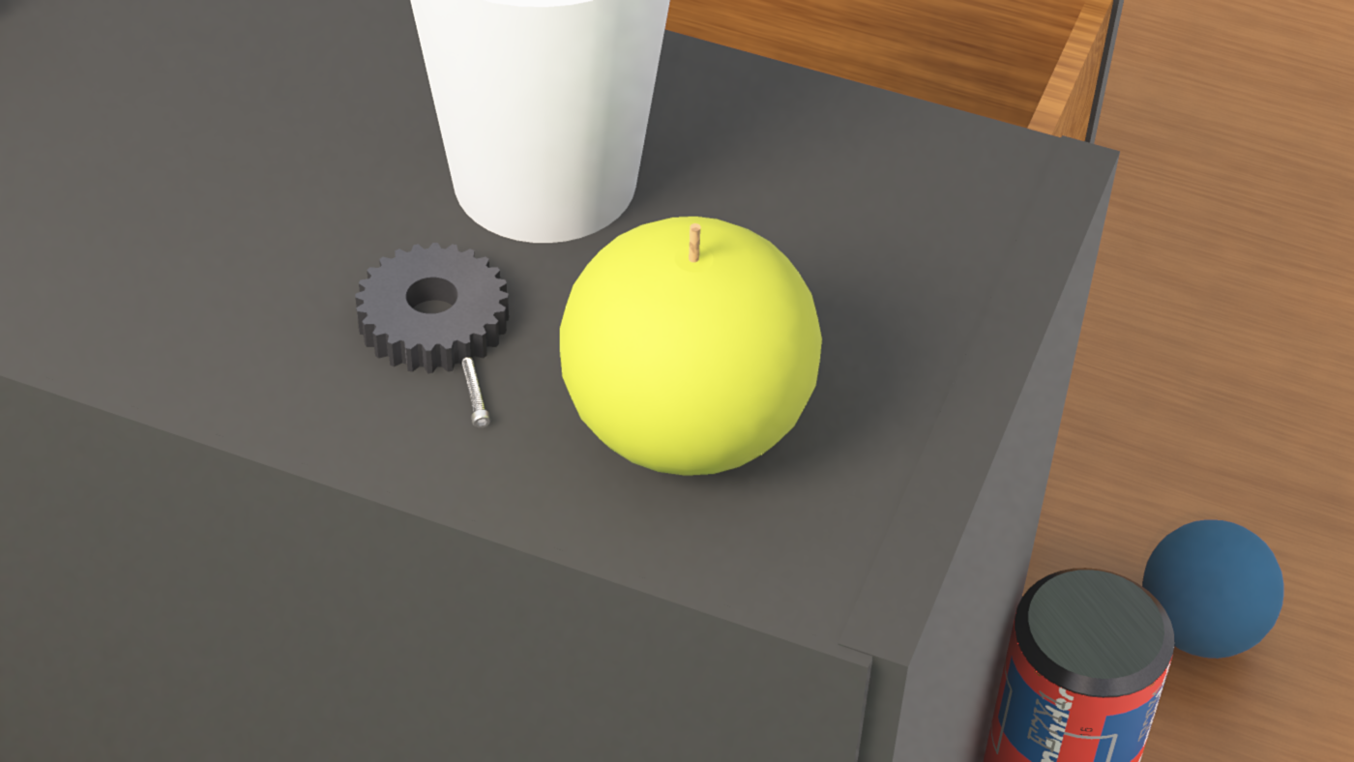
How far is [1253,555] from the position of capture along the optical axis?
88.9cm

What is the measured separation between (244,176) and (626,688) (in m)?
0.183

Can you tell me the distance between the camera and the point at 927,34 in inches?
31.78

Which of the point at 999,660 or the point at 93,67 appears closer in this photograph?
the point at 93,67

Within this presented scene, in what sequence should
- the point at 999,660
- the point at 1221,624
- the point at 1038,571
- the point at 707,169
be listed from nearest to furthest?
the point at 707,169 < the point at 999,660 < the point at 1221,624 < the point at 1038,571

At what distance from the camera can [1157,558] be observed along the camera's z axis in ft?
2.961

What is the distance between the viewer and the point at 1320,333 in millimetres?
1046

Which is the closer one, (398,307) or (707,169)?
(398,307)

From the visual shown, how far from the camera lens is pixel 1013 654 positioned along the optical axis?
76.9 centimetres

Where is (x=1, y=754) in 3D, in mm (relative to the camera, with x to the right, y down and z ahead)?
(-218, 120, 741)

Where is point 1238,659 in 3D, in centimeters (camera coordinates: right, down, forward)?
(22.4, 11.2, 91.9)

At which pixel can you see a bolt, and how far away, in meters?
[475, 395], 0.580 meters

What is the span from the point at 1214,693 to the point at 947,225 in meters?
0.350

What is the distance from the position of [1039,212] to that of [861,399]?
0.291ft

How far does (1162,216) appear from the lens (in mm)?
1096

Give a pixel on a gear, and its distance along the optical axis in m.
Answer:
(435, 331), 0.588 m

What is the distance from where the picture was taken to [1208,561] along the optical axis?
2.906 feet

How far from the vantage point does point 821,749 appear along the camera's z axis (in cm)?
56.1

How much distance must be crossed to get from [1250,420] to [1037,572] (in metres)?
0.135
